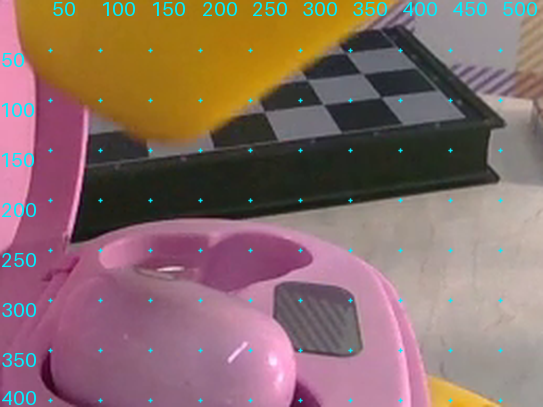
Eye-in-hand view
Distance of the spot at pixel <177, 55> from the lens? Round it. Somewhere near 0.05 m.
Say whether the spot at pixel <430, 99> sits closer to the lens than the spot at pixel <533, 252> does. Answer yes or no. no
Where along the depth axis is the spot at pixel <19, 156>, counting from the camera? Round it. That's 0.10 m.
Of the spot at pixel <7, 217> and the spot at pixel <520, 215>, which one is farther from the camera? The spot at pixel <520, 215>.
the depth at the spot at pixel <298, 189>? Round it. That's 0.51 m.
